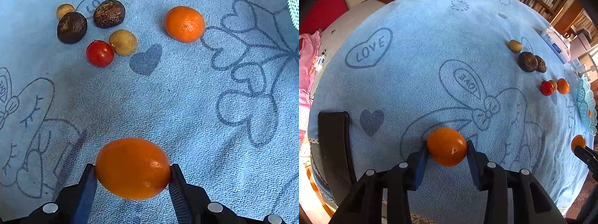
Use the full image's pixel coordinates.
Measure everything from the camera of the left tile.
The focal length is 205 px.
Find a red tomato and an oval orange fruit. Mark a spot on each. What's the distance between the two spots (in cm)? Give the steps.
Red tomato: at (100, 53), depth ≈ 19.2 cm
Oval orange fruit: at (133, 168), depth ≈ 10.6 cm
Gap across the image ≈ 9.6 cm
Depth gap = 19.2 − 10.6 = 8.6 cm
Total distance = √(gap across the image² + depth gap²) = √(9.6² + 8.6²) = 12.9 cm
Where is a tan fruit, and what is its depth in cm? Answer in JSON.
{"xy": [122, 42], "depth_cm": 18.9}
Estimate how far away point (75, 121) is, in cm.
20.3
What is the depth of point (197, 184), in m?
0.157
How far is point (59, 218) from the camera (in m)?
0.070
